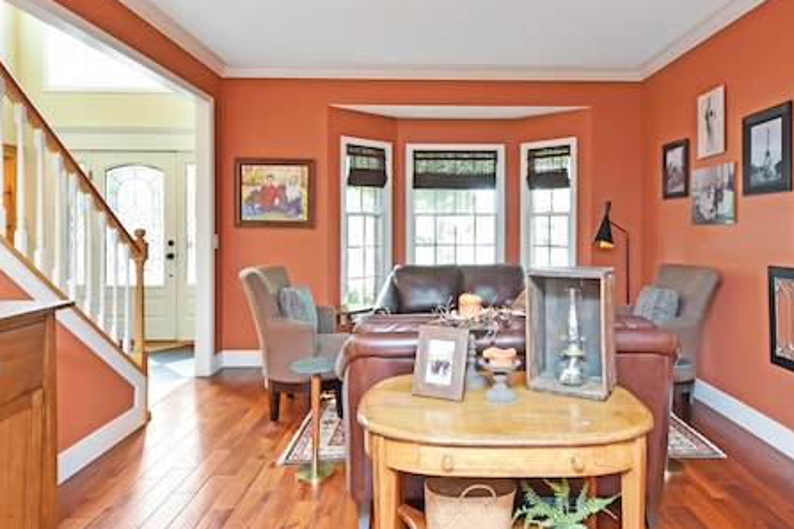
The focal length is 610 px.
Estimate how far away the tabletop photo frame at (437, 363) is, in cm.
196.3
